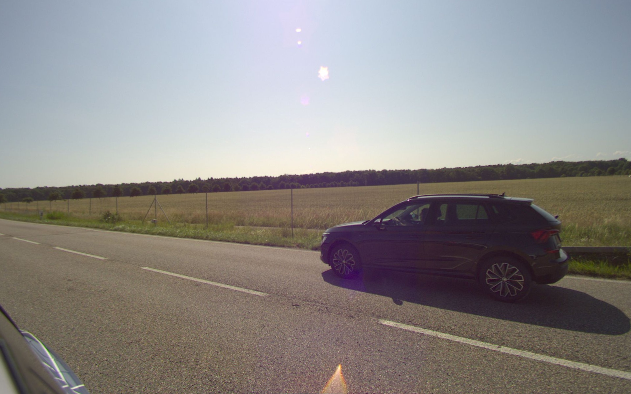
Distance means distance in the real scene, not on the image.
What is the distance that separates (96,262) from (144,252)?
1.63 meters

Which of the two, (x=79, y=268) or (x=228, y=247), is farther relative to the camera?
(x=228, y=247)

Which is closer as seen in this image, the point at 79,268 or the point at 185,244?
the point at 79,268

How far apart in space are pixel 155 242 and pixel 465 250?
43.1 feet

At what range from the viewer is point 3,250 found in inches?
524

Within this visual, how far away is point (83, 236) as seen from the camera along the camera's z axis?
1815 cm

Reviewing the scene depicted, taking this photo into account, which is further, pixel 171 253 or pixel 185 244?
pixel 185 244

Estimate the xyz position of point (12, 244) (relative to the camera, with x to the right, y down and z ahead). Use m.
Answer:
(-13.82, 2.20, 15.21)

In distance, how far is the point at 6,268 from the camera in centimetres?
907

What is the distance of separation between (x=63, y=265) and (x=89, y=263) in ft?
2.27

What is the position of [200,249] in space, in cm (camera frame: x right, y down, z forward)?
(-392, 186, 1171)

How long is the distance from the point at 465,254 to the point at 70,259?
11.2 meters

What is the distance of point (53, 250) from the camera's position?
42.0 ft

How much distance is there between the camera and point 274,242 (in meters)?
12.4

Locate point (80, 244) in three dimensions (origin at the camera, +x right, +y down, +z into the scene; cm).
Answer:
(-1027, 209, 1460)

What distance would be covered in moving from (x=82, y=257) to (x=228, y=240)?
469 centimetres

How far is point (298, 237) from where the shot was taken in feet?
41.9

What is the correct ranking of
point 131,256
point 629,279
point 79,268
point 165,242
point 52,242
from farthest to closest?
point 52,242 → point 165,242 → point 131,256 → point 79,268 → point 629,279

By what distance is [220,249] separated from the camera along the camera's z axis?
1155cm

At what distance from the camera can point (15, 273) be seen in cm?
823

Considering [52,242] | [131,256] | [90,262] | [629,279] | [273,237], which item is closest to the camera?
[629,279]

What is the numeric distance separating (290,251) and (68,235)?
15.6 metres

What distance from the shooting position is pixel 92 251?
39.8ft
